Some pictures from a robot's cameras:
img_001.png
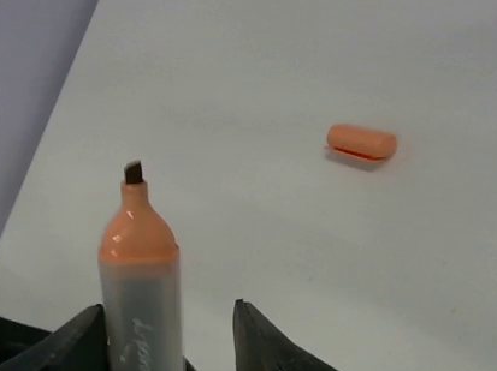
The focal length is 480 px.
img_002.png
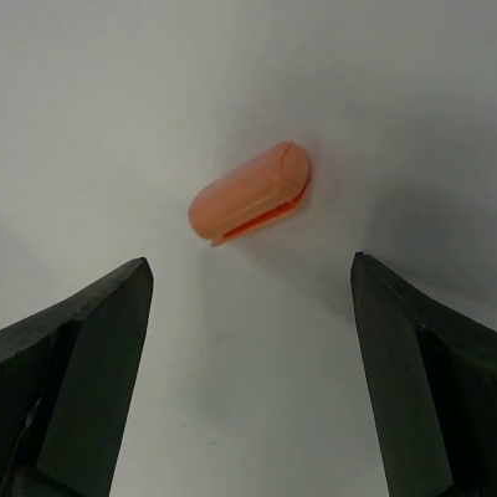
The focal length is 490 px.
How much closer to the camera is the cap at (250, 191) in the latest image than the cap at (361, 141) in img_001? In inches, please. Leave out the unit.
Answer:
6
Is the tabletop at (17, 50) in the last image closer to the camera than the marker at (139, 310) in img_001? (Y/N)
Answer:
N
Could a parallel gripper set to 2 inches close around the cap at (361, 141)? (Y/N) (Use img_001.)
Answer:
Y
